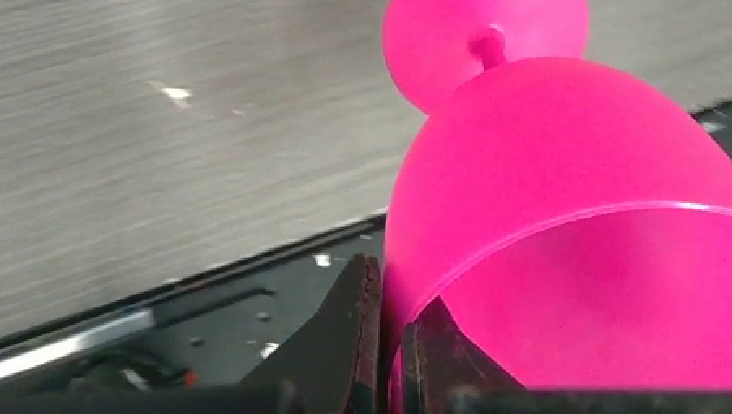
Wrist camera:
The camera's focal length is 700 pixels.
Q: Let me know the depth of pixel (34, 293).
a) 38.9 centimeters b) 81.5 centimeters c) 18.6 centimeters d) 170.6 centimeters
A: a
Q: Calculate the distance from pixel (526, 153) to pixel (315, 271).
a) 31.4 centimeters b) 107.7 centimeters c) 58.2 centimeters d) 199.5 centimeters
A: a
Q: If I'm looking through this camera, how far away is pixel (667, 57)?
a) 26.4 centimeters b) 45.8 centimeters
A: b
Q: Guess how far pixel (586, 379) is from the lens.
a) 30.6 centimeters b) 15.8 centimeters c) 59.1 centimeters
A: b
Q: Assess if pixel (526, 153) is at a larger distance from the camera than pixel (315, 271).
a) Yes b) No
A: b
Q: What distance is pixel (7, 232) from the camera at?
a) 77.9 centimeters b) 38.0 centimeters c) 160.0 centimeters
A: b
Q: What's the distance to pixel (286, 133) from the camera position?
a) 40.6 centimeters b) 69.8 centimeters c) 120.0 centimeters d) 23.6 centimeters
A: a
